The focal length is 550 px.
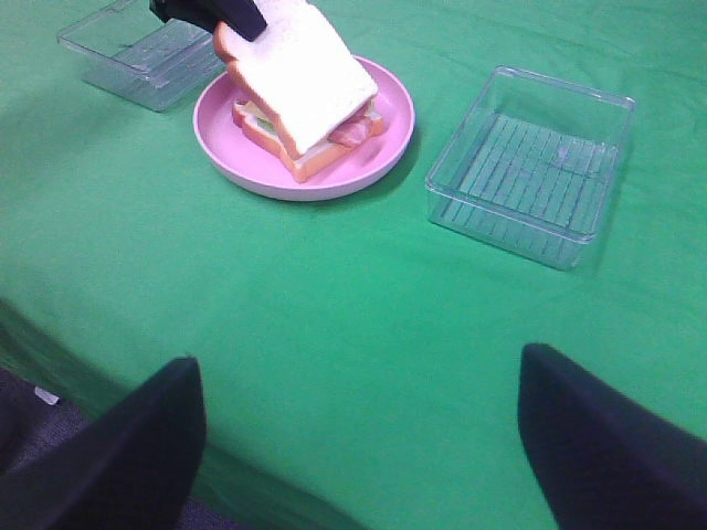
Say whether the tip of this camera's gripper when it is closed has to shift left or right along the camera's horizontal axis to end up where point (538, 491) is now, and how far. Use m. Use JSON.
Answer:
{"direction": "right", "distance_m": 0.110}

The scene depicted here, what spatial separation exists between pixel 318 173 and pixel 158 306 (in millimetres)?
180

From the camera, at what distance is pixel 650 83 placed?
0.602 metres

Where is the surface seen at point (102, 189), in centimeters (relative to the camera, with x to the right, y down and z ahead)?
(-22.0, -4.8, 48.7)

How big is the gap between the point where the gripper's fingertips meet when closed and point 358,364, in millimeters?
268

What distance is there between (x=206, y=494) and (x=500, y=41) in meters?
0.561

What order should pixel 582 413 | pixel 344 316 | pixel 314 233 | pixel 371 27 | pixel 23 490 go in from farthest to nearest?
pixel 371 27 > pixel 314 233 > pixel 344 316 > pixel 582 413 > pixel 23 490

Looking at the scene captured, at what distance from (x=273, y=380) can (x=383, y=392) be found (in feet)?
0.247

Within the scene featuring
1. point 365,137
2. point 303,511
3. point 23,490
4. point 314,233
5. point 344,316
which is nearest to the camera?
point 23,490

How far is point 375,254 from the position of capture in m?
0.445

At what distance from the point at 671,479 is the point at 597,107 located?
0.520 meters

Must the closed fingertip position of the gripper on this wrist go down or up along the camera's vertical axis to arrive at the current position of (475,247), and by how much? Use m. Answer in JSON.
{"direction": "up", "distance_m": 0.029}

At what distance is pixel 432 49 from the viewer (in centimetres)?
64.0

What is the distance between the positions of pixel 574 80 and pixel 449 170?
0.722 feet

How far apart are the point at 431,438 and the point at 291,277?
0.522ft

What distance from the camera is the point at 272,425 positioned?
35.6 cm

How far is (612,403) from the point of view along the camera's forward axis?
9.1cm

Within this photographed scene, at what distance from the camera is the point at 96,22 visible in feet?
2.090

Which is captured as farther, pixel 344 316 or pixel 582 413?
pixel 344 316

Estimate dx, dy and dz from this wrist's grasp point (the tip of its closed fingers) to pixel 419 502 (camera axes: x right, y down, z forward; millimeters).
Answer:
(39, 121, 206)

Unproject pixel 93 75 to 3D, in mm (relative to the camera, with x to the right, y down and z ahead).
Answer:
(-276, -179, 592)

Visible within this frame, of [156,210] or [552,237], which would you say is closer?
[552,237]

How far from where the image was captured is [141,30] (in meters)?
0.647

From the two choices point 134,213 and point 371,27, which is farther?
point 371,27

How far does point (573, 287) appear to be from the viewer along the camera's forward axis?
16.82 inches

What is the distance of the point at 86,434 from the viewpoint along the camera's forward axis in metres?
0.084

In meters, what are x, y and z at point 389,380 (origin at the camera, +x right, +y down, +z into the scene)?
(0.025, 0.093, 0.376)
